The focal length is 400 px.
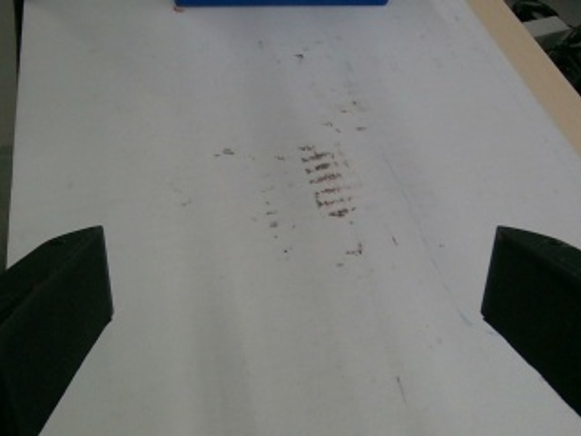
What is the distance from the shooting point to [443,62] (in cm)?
43.3

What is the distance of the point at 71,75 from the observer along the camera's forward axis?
327mm

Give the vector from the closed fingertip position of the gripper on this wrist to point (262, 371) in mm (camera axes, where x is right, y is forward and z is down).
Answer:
(-18, 132, 89)

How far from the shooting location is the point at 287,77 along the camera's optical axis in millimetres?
376

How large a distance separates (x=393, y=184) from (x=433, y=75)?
157 millimetres

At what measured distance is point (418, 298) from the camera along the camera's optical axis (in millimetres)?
292

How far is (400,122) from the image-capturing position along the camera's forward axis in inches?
14.80

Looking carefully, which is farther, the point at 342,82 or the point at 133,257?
the point at 342,82

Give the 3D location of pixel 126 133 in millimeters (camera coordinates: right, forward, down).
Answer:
(-133, 309, -68)

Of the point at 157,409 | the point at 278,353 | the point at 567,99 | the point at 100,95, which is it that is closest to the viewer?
the point at 157,409

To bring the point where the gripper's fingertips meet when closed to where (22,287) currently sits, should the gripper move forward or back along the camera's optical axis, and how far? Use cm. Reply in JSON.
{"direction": "back", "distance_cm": 5.0}

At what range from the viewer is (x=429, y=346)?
0.277 m

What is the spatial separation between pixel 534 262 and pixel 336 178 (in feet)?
0.822

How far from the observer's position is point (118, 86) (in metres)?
0.331

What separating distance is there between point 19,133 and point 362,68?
1.037 feet

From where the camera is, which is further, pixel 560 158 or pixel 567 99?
pixel 567 99

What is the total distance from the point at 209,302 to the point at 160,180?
0.103 metres

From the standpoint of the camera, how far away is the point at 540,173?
0.380 metres

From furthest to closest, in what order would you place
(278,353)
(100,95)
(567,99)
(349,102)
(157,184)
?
(567,99) > (349,102) > (100,95) > (157,184) > (278,353)

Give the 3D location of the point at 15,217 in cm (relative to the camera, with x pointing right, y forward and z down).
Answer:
(-19.0, 25.8, -0.1)

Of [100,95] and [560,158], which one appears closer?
[100,95]

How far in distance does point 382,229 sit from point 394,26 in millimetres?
264

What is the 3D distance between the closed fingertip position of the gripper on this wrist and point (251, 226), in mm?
182

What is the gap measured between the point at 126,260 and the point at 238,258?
0.252ft

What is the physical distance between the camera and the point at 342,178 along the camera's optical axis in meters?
0.331

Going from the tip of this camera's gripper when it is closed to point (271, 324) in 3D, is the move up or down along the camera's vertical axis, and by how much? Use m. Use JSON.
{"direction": "down", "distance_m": 0.064}

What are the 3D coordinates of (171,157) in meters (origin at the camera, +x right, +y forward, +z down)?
(-0.095, 0.307, -0.048)
